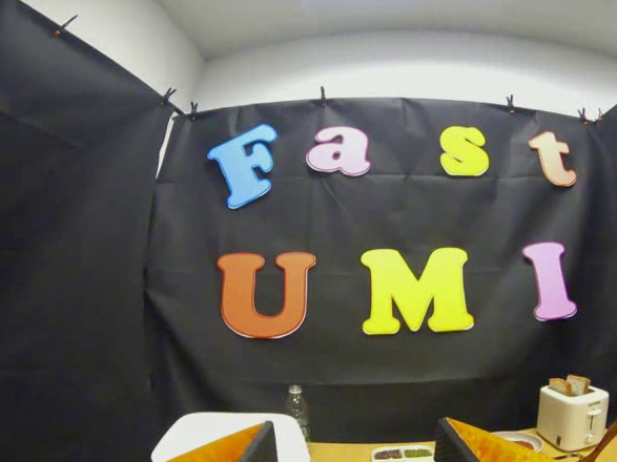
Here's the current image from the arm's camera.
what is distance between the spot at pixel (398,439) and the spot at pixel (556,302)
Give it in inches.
Approx. 28.4in.
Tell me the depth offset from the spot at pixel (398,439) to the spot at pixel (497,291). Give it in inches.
Approx. 5.1in.
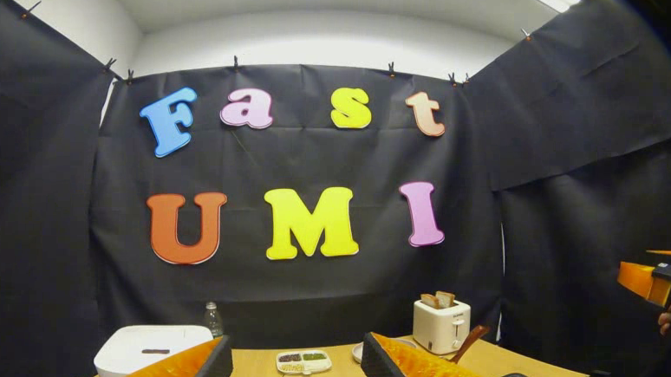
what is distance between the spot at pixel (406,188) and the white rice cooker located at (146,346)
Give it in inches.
Approx. 43.1in.
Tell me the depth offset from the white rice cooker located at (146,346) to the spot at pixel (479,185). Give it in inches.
Approx. 34.1in.
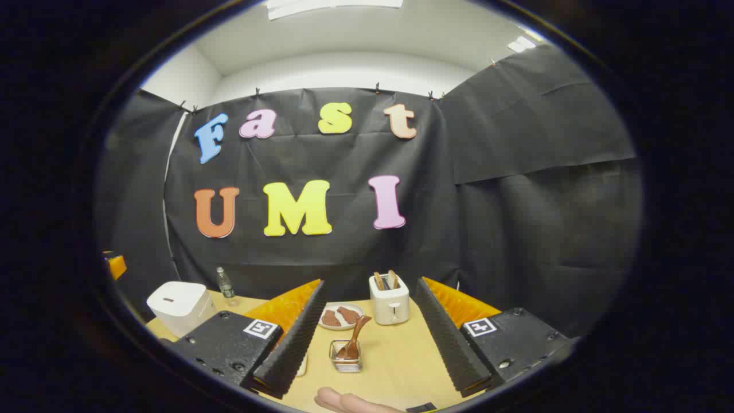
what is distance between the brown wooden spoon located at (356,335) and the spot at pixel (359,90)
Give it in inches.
Approx. 55.1in.
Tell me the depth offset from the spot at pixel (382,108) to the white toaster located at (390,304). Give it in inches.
Approx. -18.1in.
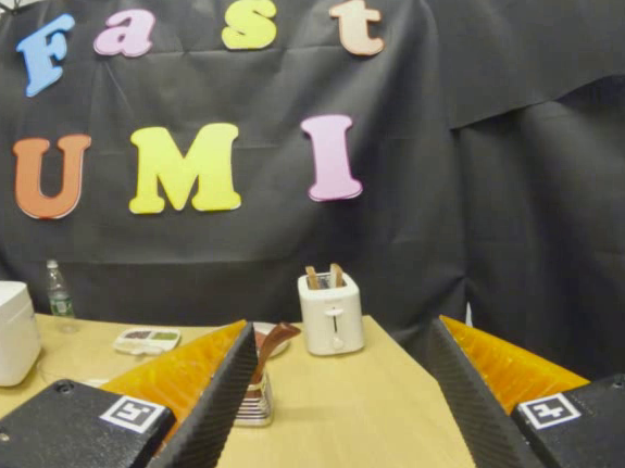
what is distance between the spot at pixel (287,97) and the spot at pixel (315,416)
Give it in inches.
Approx. 39.5in.
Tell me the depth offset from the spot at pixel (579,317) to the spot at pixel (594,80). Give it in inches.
Approx. -5.3in.
